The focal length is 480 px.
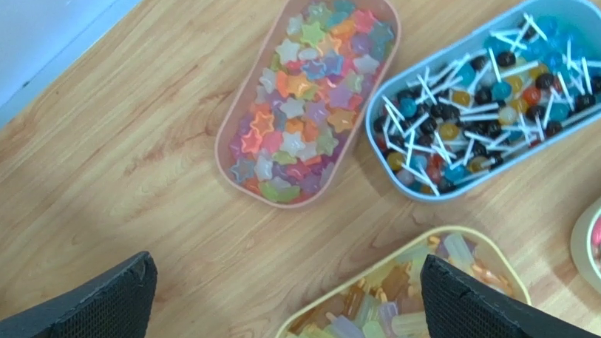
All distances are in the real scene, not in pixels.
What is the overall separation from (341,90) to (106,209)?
246mm

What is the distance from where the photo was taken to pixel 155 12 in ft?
1.570

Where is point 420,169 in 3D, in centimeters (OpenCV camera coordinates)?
(9.3, 0.1, 37.5)

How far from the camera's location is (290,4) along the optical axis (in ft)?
1.350

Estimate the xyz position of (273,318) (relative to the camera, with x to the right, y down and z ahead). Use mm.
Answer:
(-24, 128, 402)

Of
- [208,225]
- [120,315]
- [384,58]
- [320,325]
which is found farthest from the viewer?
[208,225]

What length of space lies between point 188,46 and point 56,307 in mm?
402

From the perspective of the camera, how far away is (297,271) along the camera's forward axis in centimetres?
40.7

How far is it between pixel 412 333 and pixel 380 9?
26.0cm

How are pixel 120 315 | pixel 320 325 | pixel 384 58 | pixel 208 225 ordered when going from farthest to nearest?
pixel 208 225, pixel 384 58, pixel 320 325, pixel 120 315

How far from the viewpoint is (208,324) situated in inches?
16.20

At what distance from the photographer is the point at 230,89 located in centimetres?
44.9

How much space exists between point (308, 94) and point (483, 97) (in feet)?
0.460

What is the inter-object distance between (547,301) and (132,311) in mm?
345

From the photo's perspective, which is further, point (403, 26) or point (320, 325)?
point (403, 26)

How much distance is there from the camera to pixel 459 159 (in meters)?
0.381

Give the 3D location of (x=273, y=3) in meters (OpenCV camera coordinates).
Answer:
(-0.026, -0.153, 0.457)

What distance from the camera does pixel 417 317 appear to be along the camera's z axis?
36.3 cm

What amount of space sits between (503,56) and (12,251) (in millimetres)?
481

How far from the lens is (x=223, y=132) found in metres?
0.400

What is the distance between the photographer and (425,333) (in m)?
0.360

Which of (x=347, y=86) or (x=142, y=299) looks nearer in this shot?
(x=142, y=299)

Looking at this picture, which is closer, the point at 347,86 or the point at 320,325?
the point at 320,325
